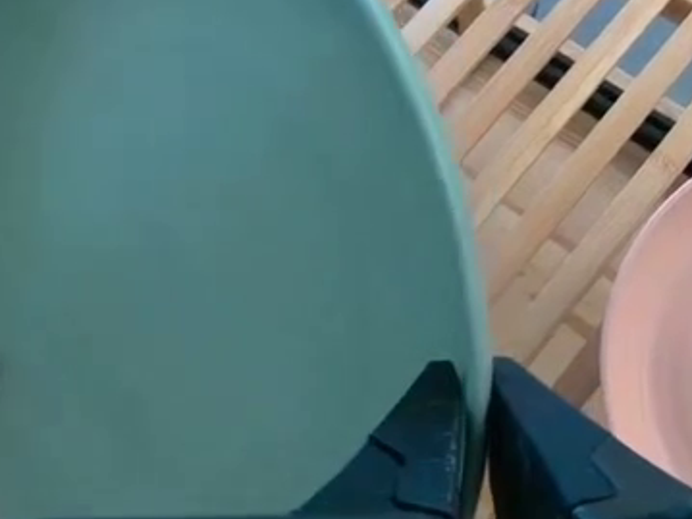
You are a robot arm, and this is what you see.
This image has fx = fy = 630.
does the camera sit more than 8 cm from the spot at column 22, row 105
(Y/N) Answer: Y.
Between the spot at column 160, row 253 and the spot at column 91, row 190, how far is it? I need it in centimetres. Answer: ~2.8 cm.
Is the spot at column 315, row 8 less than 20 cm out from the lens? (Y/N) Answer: Y.
